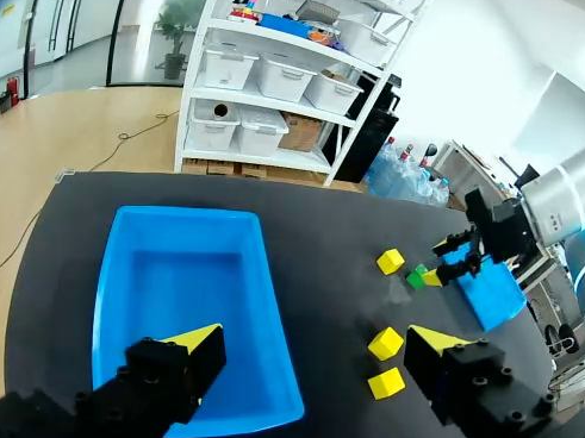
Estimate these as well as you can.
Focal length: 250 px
**Question:** I need to know if the spot at pixel (256, 320) is closer than 40 cm to the camera.
**Answer:** yep

**Question:** I need to know if the spot at pixel (435, 326) is closer than 59 cm to the camera.
**Answer:** yep

**Question:** I need to know if the spot at pixel (157, 110) is closer than 250 cm to the camera.
**Answer:** yep

